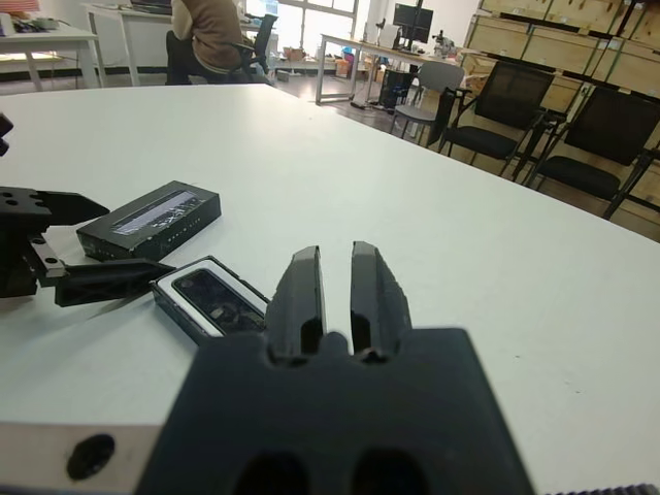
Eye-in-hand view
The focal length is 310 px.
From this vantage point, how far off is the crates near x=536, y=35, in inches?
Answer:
87.7in
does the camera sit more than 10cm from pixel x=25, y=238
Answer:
yes
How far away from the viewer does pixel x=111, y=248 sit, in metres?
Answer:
0.237m
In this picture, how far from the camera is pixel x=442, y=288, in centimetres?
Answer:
29.5cm
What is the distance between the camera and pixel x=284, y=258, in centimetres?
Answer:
29.3cm
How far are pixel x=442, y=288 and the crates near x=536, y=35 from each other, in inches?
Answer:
115.2in
